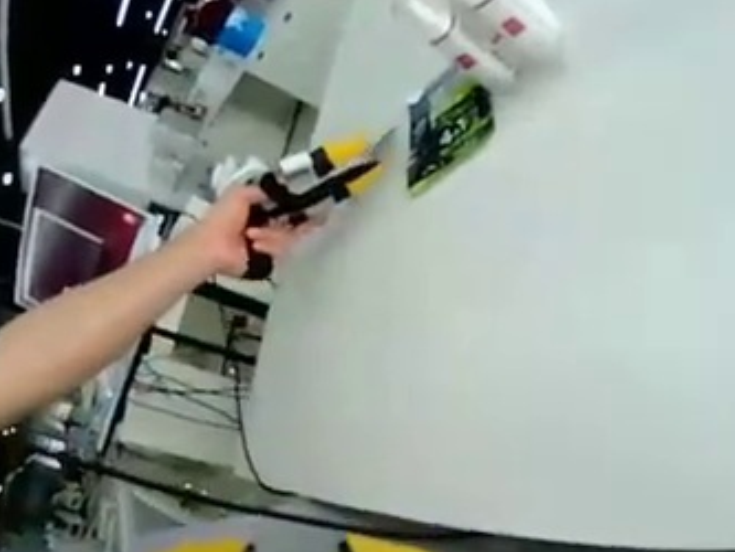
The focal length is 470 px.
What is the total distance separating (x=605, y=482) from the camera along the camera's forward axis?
185 mm

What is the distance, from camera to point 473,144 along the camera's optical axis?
1.265 ft

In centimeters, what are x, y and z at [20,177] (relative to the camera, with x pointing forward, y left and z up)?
(403.0, 376.7, 125.4)

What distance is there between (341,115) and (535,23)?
45.5 centimetres

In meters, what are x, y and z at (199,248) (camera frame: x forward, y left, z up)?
(0.455, 0.171, 0.031)

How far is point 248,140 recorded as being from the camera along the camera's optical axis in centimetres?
376.8

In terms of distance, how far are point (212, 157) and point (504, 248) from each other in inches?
147.89

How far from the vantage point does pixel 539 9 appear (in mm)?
310

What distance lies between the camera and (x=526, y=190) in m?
0.314

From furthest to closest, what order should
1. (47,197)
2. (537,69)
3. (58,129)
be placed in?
1. (58,129)
2. (47,197)
3. (537,69)

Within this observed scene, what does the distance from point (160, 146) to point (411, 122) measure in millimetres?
4027

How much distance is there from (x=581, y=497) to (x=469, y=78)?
38.0cm

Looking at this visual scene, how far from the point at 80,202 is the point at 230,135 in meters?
3.295

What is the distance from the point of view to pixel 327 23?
2.548m

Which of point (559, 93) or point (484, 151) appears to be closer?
point (559, 93)

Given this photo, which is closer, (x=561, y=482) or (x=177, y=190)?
(x=561, y=482)

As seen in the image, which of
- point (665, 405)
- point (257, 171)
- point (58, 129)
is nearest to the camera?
point (665, 405)

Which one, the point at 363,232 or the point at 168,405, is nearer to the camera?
the point at 363,232

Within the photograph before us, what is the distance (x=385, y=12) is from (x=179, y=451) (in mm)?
1775

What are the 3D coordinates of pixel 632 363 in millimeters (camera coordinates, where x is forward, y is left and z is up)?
(202, -134, -38)

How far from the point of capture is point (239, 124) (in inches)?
146.33

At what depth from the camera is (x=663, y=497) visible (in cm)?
15.8

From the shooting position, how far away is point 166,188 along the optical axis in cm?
423.5
